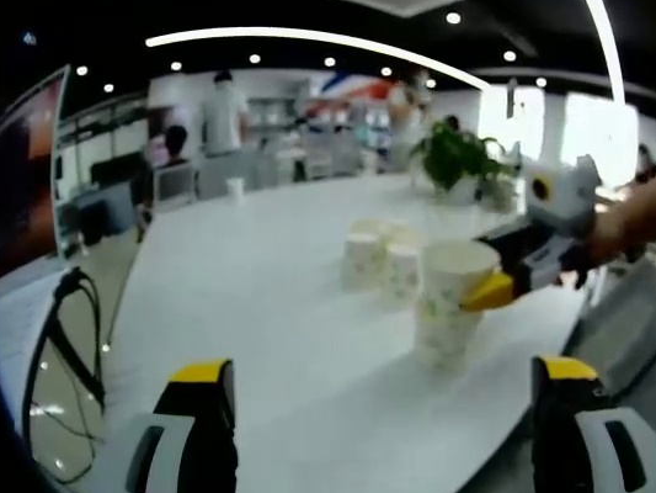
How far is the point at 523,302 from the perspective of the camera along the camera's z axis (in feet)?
1.13

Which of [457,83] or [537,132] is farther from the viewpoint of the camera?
[457,83]

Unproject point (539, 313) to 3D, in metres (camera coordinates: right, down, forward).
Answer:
(0.335, 0.110, 0.311)

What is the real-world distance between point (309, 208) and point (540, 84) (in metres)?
5.60

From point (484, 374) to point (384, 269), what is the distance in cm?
20.5

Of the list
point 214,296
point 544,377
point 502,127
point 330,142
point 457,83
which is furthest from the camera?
point 457,83

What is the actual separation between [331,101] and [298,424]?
5.87 metres

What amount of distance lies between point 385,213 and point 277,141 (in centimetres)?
469.2

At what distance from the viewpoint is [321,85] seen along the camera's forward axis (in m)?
4.89

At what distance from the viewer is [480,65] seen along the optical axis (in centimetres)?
363.7

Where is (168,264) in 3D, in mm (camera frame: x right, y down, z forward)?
(-383, 39, 537)

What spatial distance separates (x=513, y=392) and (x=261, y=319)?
344 mm

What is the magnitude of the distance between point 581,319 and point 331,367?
0.41 meters

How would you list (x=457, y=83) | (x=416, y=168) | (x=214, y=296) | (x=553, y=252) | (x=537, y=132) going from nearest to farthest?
(x=553, y=252) → (x=214, y=296) → (x=416, y=168) → (x=537, y=132) → (x=457, y=83)

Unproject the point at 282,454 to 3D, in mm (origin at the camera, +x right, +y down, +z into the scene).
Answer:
(-52, 186, 183)

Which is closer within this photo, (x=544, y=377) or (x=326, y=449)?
(x=544, y=377)

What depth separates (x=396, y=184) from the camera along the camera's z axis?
125.6cm

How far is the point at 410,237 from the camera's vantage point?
1.385 ft

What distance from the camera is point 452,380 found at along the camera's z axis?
241mm

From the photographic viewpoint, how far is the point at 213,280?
18.48 inches

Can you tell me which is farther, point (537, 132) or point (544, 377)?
point (537, 132)

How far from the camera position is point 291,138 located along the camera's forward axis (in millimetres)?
4175

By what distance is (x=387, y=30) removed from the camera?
10.803ft
